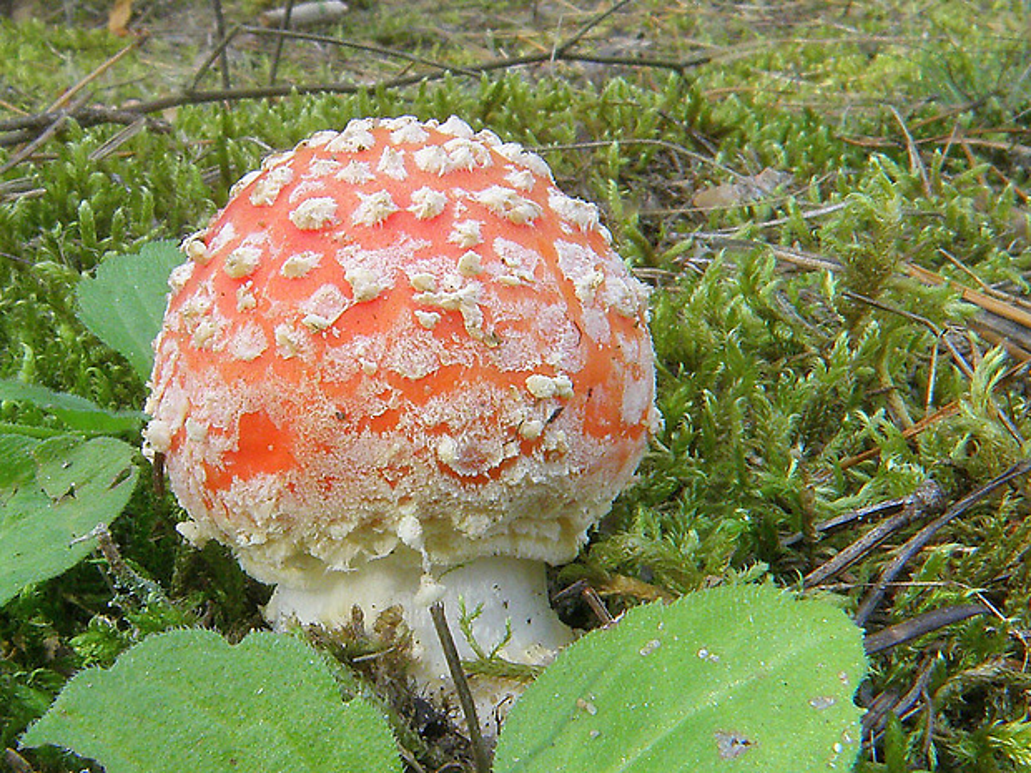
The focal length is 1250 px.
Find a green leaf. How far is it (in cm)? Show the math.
Position in the image: (130, 301)
Edges: (115, 349), (147, 245)
Size in the image = √((147 − 115)² + (349 − 245)²) = 109 px
Physical size ≈ 1.7 cm
Depth = focal length × physical size / size in the image = 1250 × 1.7 / 109 = 19.5 cm
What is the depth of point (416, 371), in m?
0.155
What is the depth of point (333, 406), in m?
0.156
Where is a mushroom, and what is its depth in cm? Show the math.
Position in the image: (404, 381)
Edges: (355, 122), (484, 700)
Size in the image = √((484 − 355)² + (700 − 122)²) = 592 px
Physical size ≈ 7.7 cm
Depth = focal length × physical size / size in the image = 1250 × 7.7 / 592 = 16.3 cm
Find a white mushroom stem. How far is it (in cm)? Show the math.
Position in the image: (454, 589)
Edges: (278, 585), (571, 639)
Size in the image = √((571 − 278)² + (639 − 585)²) = 298 px
Physical size ≈ 4.2 cm
Depth = focal length × physical size / size in the image = 1250 × 4.2 / 298 = 17.6 cm
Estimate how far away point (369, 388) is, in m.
0.155
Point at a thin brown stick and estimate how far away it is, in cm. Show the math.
Position in the image: (353, 45)
Edges: (241, 25), (478, 73)
Size in the image = √((478 − 241)² + (73 − 25)²) = 242 px
Physical size ≈ 6.1 cm
Depth = focal length × physical size / size in the image = 1250 × 6.1 / 242 = 31.5 cm
